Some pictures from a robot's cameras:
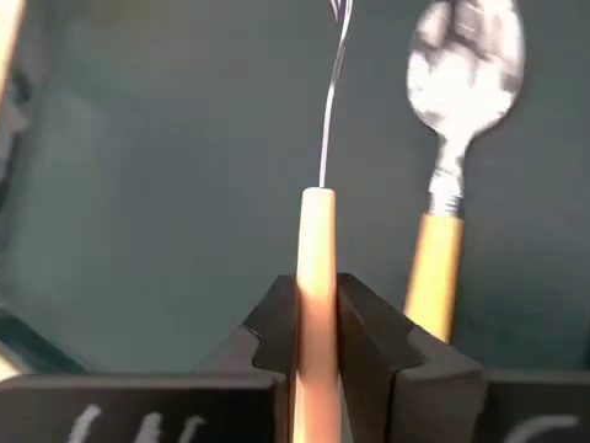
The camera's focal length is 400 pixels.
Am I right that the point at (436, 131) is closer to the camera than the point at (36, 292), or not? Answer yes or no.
yes

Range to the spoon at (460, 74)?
It's 6.4 inches away.

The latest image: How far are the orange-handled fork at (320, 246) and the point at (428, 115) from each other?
It's about 3.9 inches.

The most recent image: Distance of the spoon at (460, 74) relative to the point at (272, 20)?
Close to 4.2 inches.

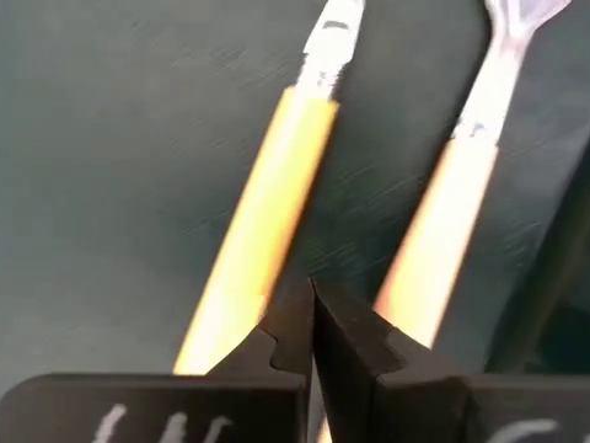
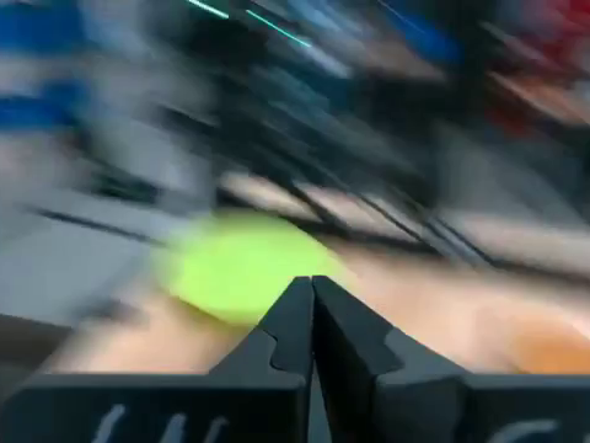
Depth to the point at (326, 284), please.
Close to 3.9 inches.

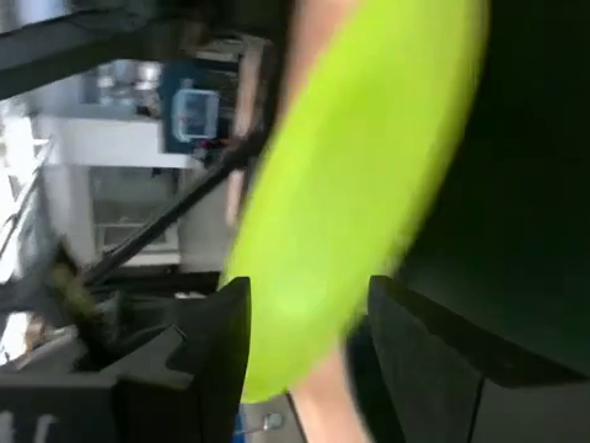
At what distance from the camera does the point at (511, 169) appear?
It's roughly 6.2 inches from the lens.

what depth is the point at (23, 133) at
That's 129.7 inches.

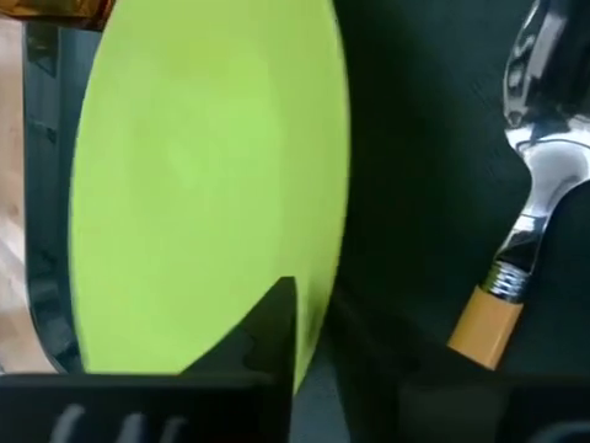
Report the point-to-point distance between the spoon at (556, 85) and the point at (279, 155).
They're about 3.3 inches apart.

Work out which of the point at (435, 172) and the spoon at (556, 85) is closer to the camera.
Should be the spoon at (556, 85).

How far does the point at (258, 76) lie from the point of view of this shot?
I'd say 5.9 inches.

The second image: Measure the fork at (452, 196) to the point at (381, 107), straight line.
Straight line: 1.1 inches.

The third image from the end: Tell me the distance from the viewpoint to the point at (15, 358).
It's 13.8 inches away.

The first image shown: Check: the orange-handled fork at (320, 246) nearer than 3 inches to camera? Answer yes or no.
no

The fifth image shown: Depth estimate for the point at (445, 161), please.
Approximately 5.0 inches.

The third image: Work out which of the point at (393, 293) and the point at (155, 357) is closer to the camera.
Closer: the point at (155, 357)

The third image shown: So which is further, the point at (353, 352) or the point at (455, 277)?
The point at (455, 277) is farther.

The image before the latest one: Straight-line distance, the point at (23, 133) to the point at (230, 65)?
It comes to 95.6 inches.

